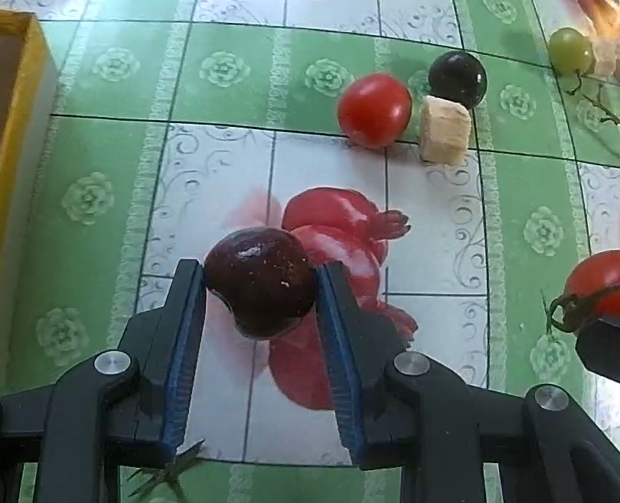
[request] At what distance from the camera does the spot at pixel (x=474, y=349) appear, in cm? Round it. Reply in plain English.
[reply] The spot at pixel (x=474, y=349) sits 19 centimetres from the camera.
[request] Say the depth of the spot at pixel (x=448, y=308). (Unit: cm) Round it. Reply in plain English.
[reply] The camera sees the spot at pixel (x=448, y=308) at a depth of 19 centimetres.
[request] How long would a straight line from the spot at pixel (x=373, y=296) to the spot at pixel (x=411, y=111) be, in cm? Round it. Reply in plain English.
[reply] Between the spot at pixel (x=373, y=296) and the spot at pixel (x=411, y=111), the distance is 8 centimetres.
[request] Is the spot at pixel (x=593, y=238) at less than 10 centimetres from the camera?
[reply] no
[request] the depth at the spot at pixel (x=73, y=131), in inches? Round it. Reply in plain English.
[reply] The spot at pixel (x=73, y=131) has a depth from the camera of 7 inches.
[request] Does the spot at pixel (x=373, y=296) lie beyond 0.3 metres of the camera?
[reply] no
